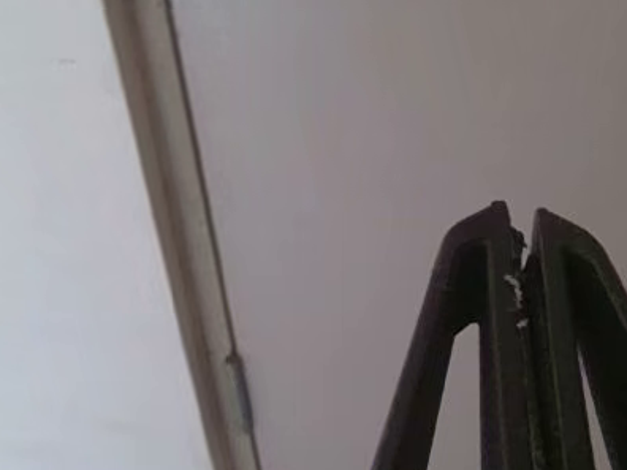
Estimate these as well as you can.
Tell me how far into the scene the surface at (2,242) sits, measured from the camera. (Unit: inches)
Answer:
36.2
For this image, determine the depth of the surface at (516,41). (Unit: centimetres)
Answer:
73.6
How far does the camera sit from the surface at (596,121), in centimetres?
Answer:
76.3
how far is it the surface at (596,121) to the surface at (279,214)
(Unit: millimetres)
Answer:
271
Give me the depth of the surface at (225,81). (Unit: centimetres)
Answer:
80.9
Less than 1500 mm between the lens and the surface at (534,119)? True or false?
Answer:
True
